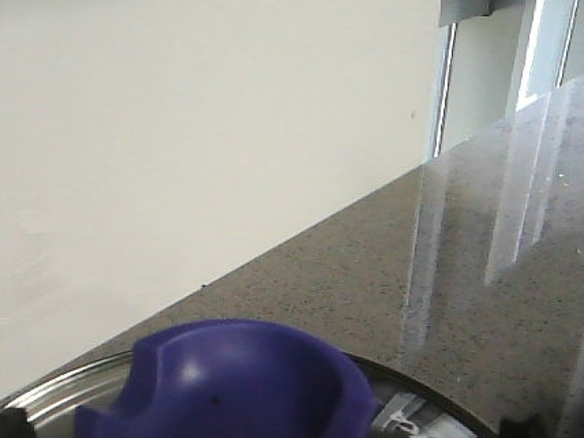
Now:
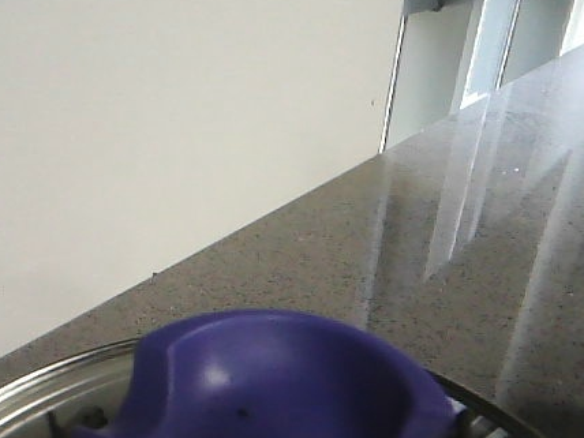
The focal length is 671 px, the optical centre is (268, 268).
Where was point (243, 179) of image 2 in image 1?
[285, 194]
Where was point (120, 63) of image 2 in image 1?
[166, 96]
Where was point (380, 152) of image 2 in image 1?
[424, 161]
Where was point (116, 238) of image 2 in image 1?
[167, 253]
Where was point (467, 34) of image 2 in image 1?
[520, 37]
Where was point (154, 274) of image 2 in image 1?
[203, 286]
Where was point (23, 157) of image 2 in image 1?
[82, 185]
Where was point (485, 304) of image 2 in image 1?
[521, 310]
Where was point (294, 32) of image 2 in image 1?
[330, 54]
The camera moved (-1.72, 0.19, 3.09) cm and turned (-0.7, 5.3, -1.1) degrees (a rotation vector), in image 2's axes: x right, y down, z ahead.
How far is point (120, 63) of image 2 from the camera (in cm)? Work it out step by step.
Match in image 1: (166, 96)
Lens distortion: small
Without the rotation = (166, 96) rotated by (0.7, -5.3, 1.1) degrees = (104, 81)
Disparity in y = 81 − 63 = 18 px
Pixels from centre = 81 − 268 = -187 px
Depth = (focal length × move down − pixels from centre × move ahead) / disparity = (671 × 0.19 − (-187) × 3.09) / 18 = (127.49 − (-577.83)) / 18 = 705.32 / 18 = 39.2 cm
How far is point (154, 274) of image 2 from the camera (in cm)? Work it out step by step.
Match in image 1: (203, 286)
Lens distortion: small
Without the rotation = (203, 286) rotated by (0.7, -5.3, 1.1) degrees = (139, 276)
Disparity in x = 139 − 154 = -15 px
Pixels from centre = 139 − 268 = -129 px
Depth = (focal length × move right − pixels from centre × move ahead) / disparity = (671 × (-1.72) − (-129) × 3.09) / (-15) = (-1154.12 − (-398.61)) / (-15) = -755.51 / (-15) = 50.4 cm
